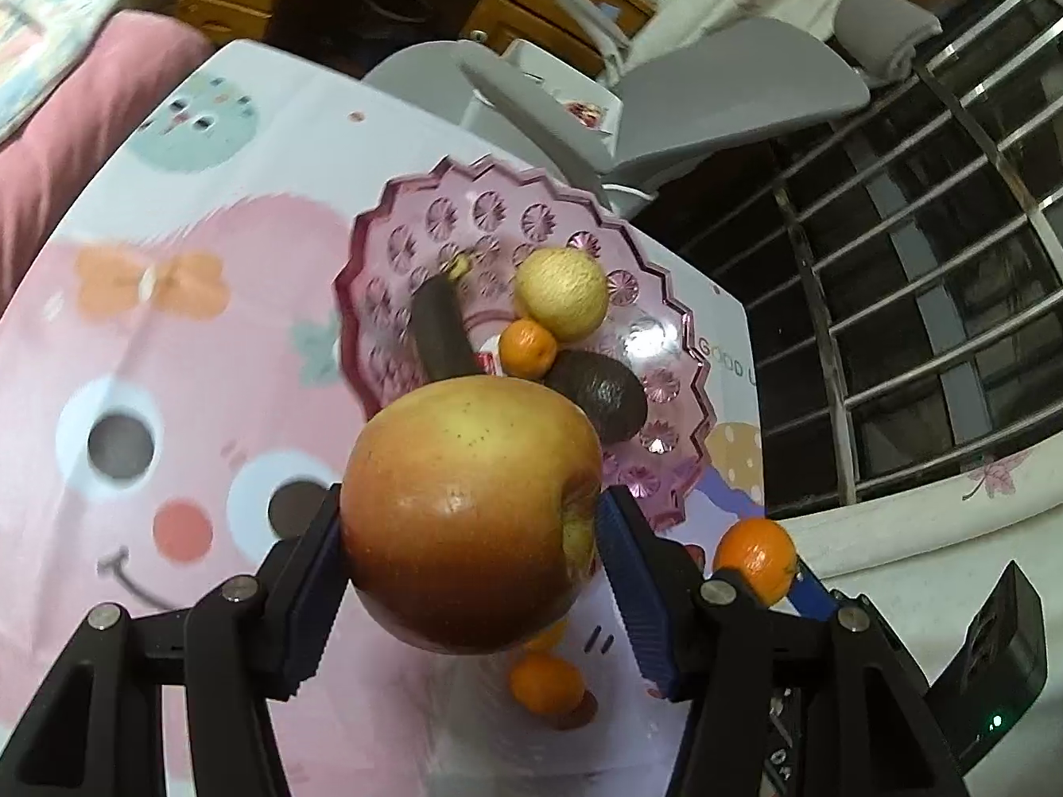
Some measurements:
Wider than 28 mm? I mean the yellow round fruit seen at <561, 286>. yes
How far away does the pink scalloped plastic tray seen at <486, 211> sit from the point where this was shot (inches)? Somewhere near 13.3 in.
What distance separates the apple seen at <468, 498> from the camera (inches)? I'd estimate 3.6 in.
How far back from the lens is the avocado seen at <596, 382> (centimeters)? About 30.6 cm.
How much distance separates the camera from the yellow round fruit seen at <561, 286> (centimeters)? Estimated at 30.1 cm.
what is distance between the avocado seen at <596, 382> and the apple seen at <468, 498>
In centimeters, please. About 23.1 cm, straight-line.
